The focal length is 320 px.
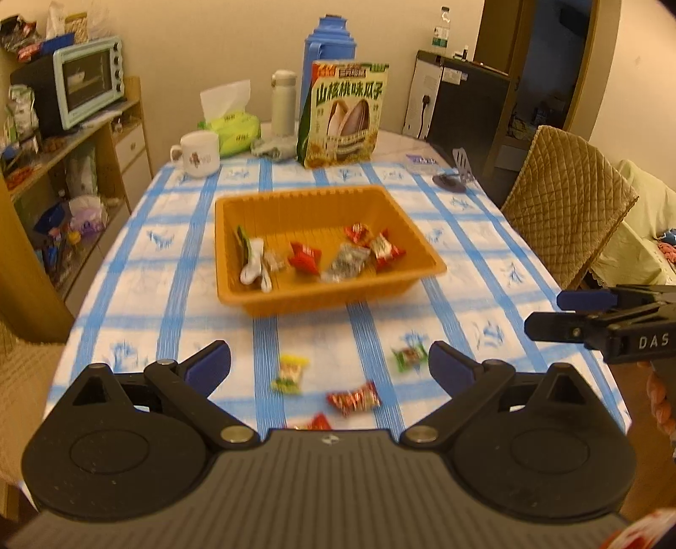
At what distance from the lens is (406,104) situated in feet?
4.171

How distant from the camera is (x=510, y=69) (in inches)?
79.11

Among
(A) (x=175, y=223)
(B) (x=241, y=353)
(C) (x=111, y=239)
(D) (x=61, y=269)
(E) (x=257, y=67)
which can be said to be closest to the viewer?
(B) (x=241, y=353)

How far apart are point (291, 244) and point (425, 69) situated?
3.451ft

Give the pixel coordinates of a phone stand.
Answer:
(453, 180)

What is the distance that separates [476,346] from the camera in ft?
1.221

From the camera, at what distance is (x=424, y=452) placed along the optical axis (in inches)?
2.10

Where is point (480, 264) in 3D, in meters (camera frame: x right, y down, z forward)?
(0.260, -0.005, 0.501)

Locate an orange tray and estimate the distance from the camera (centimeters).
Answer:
(295, 297), 35.3 centimeters

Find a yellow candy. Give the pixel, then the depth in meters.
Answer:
(290, 373), 0.314 meters

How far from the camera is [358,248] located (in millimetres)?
457

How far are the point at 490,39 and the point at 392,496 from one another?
124.42 inches

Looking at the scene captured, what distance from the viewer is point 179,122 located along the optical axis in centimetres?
122.1

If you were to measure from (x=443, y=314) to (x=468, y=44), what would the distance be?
1.289m

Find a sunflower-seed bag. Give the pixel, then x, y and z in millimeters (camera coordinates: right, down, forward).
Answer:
(343,115), at (30, -326, 624)

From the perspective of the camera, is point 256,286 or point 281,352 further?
point 256,286

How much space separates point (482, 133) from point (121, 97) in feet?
5.100

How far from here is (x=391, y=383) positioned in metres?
0.327

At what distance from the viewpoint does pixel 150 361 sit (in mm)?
309

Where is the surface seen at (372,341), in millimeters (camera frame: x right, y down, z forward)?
(51, 89, 366)

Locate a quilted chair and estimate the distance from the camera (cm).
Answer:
(566, 198), 77.5 cm

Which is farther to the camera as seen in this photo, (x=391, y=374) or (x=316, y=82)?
(x=316, y=82)

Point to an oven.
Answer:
(85, 80)
